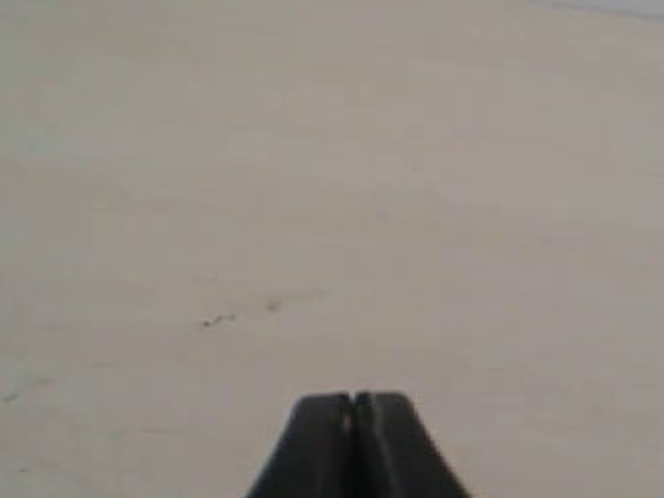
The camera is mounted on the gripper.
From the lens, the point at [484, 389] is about 372 mm away.
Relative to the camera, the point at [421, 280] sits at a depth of 416 mm.
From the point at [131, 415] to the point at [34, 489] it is 41 mm.
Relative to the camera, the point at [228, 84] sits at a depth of 522 mm.
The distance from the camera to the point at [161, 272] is 398 mm.
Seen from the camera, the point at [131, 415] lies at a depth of 339 mm.
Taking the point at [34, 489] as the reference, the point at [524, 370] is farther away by 70 mm.
